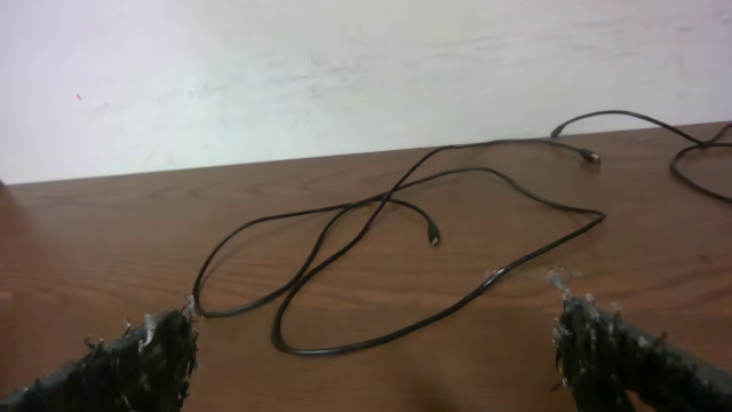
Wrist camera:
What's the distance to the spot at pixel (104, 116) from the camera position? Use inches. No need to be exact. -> 27 inches
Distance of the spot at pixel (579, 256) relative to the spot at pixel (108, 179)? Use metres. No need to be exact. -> 0.85 metres
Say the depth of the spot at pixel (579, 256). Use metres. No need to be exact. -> 0.34 metres
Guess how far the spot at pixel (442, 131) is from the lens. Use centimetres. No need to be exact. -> 59 centimetres
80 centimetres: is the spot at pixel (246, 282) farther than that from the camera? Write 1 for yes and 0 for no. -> 0
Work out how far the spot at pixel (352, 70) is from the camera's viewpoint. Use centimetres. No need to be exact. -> 57 centimetres
